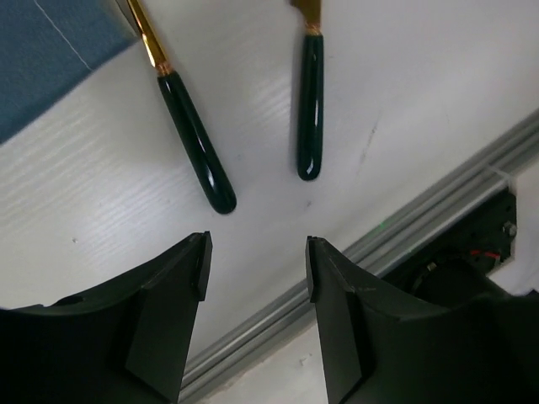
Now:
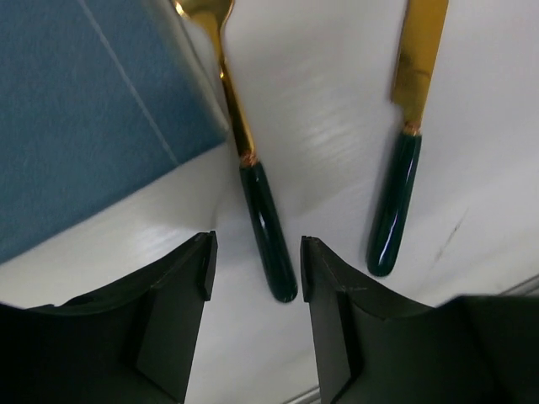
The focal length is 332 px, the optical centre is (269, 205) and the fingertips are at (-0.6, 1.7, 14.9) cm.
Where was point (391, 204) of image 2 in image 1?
[310, 115]
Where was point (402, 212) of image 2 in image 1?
[320, 118]
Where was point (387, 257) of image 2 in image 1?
[314, 164]
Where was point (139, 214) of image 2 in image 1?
[67, 128]
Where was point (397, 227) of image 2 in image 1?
[318, 134]
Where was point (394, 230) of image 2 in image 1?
[316, 137]
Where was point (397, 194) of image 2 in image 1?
[314, 102]
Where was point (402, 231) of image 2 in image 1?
[322, 135]
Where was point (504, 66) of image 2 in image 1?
out of view
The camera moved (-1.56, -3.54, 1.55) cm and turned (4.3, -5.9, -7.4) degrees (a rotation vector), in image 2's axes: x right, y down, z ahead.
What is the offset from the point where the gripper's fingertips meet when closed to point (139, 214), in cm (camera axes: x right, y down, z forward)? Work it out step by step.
Same point in image 1: (67, 128)
Lens distortion: small
Without the rotation = (67, 128) rotated by (-4.3, 5.9, 7.4) degrees = (123, 136)
Shift in y = 136 − 214 = -78 px
Pixels from centre = 136 − 205 = -69 px
Depth = (focal length × move down − pixels from centre × move ahead) ÷ shift = (332 × (-3.54) − (-69) × 1.55) ÷ (-78) = (-1175.28 − (-106.95)) ÷ (-78) = -1068.33 ÷ (-78) = 13.7 cm
Right of the camera = (x − centre x) × depth ÷ focal length = (139 − 269) × 13.7 ÷ 332 = -5.4 cm
Down from the camera = (y − centre y) × depth ÷ focal length = (214 − 205) × 13.7 ÷ 332 = 0.4 cm
Offset = (right, down, depth) − fingertips = (-5.4, 0.4, 13.7) − (-0.6, 1.7, 14.9) = (-4.8, -1.3, -1.2) cm
Between the fingers? maybe
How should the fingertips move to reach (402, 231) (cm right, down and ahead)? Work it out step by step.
Same point in image 1: (322, 135)
Lens distortion: small
Without the rotation = (322, 135) rotated by (-4.3, 5.9, 7.4) degrees = (364, 169)
Shift in y = 169 − 231 = -62 px
Pixels from centre = 169 − 205 = -36 px
Depth = (focal length × move down − pixels from centre × move ahead) ÷ shift = (332 × (-3.54) − (-36) × 1.55) ÷ (-62) = (-1175.28 − (-55.8)) ÷ (-62) = -1119.48 ÷ (-62) = 18.1 cm
Right of the camera = (x − centre x) × depth ÷ focal length = (402 − 269) × 18.1 ÷ 332 = 7.3 cm
Down from the camera = (y − centre y) × depth ÷ focal length = (231 − 205) × 18.1 ÷ 332 = 1.4 cm
Offset = (right, down, depth) − fingertips = (7.3, 1.4, 18.1) − (-0.6, 1.7, 14.9) = (7.9, -0.3, 3.2) cm
Between the fingers? no
